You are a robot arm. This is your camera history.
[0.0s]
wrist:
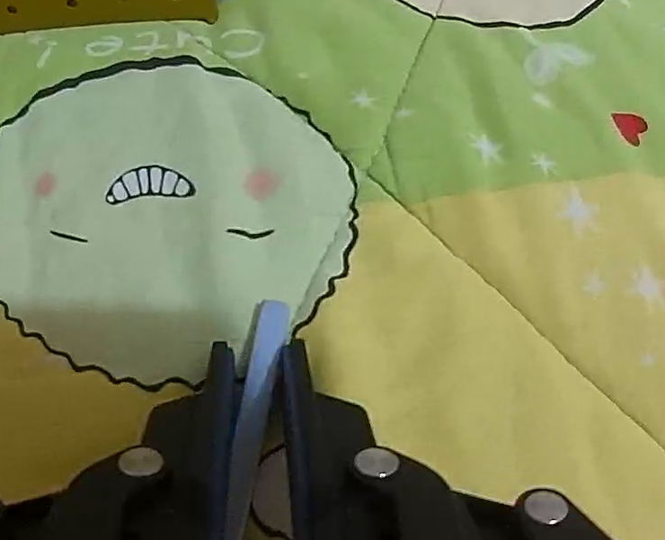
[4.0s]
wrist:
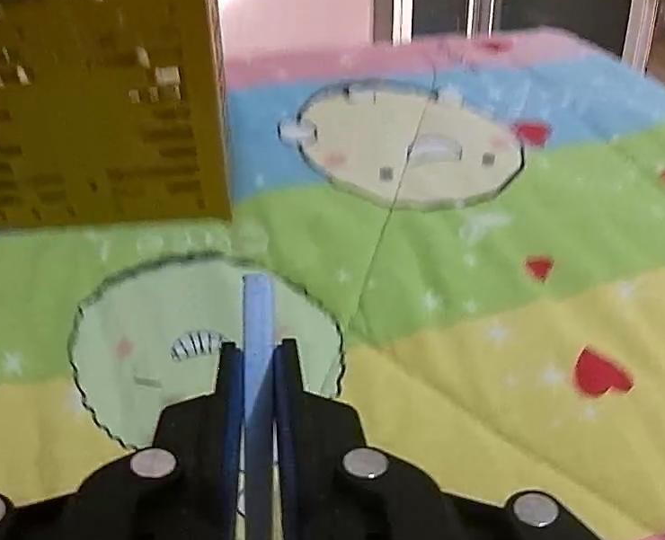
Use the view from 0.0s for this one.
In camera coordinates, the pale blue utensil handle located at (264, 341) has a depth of 5.1 in.
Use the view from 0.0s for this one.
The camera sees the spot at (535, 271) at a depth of 5.6 in.
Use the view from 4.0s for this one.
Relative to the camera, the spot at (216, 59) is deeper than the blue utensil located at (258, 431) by 5.7 in.
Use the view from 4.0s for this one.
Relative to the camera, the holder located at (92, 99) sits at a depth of 9.5 in.
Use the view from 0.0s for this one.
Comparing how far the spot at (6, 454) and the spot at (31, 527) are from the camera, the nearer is the spot at (31, 527).
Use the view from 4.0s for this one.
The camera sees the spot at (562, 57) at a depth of 17.4 in.
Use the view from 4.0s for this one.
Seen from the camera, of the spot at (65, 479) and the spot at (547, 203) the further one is the spot at (547, 203).
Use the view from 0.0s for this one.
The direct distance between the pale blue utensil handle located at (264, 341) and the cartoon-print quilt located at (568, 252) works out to 3.4 in.
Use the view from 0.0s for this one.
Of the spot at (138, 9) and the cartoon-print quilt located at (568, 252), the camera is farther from the spot at (138, 9).
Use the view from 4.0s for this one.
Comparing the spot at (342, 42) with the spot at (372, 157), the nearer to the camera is the spot at (372, 157).
